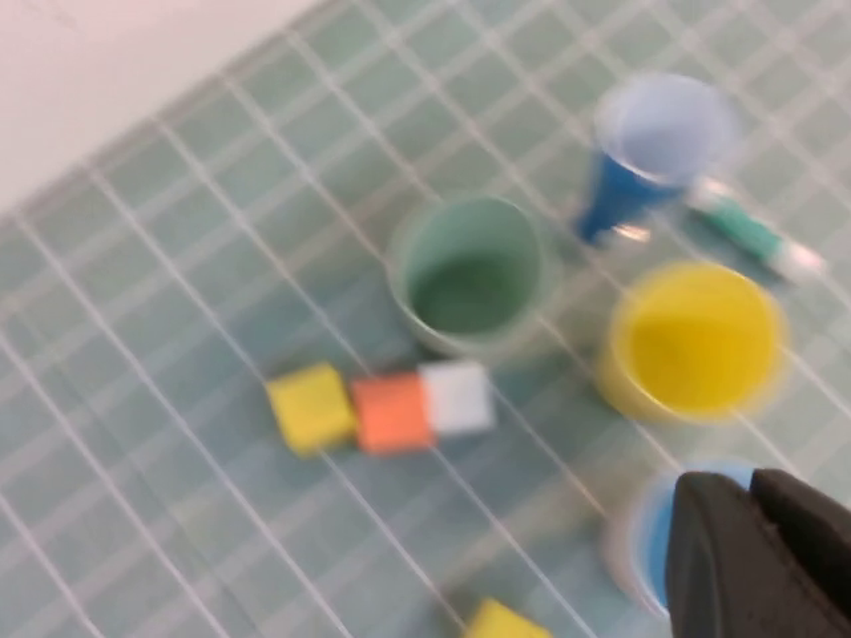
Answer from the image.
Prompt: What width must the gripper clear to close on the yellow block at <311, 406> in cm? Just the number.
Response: 3.7

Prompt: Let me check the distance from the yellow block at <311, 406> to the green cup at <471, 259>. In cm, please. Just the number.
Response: 12.4

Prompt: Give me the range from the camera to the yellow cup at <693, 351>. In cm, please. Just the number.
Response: 44.7

